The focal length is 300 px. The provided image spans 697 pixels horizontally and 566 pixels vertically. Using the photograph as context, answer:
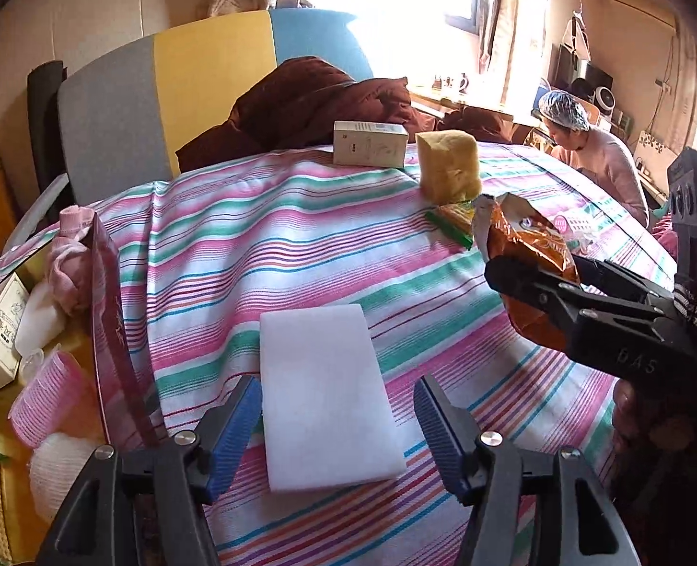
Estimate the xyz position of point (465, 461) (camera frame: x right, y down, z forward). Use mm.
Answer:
(33, 48, 65)

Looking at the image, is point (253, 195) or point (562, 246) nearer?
point (562, 246)

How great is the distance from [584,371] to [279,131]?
489mm

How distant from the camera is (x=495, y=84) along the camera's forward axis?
121.4cm

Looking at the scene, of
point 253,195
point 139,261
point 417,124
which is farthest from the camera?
point 417,124

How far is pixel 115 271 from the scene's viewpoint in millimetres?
192

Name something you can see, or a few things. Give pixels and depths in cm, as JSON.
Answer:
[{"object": "white sponge", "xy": [329, 397], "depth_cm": 12.6}]

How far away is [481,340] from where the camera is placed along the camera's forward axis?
0.598ft

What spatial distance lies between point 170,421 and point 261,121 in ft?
1.479

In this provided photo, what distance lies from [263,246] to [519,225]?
177 mm

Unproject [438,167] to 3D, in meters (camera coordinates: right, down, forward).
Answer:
(0.089, -0.114, 0.266)

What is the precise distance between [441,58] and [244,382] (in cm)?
153.7

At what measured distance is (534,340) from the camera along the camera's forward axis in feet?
0.532

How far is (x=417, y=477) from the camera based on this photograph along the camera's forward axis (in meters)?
0.118

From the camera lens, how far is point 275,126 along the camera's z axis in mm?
414

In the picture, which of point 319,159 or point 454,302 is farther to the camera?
point 319,159

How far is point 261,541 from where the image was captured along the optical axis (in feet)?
0.290

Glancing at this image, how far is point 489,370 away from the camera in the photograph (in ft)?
0.539
